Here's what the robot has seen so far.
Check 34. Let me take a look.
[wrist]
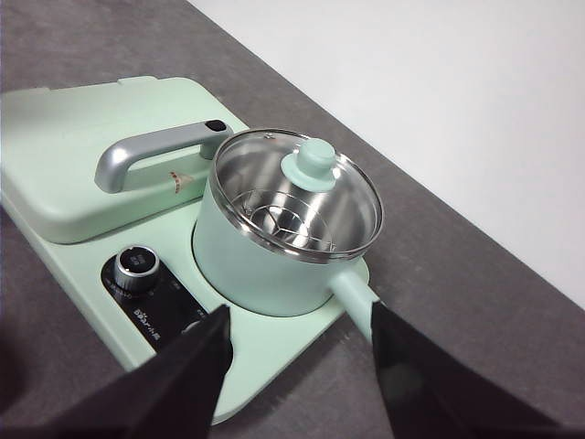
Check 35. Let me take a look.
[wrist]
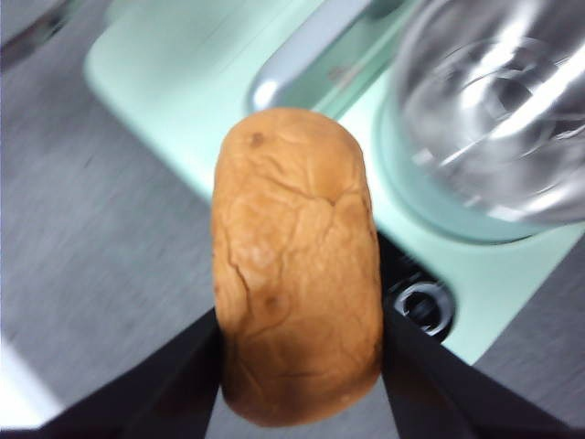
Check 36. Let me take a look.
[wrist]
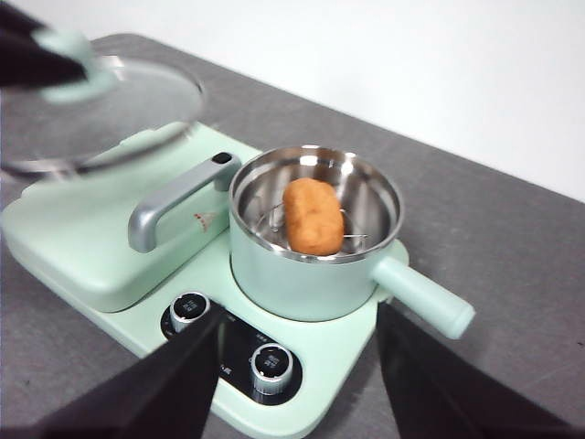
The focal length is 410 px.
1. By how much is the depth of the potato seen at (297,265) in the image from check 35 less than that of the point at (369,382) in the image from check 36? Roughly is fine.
29 centimetres
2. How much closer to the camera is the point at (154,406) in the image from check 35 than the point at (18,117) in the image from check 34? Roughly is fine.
30 centimetres
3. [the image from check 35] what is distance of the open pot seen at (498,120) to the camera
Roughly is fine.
27 centimetres
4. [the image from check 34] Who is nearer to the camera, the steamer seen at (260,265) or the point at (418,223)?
The steamer seen at (260,265)
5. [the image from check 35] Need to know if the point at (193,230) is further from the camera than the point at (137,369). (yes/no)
Yes
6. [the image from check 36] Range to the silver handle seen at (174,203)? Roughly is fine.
37 centimetres
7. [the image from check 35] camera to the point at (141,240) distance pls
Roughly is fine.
36 centimetres
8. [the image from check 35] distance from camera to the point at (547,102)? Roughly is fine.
27 centimetres
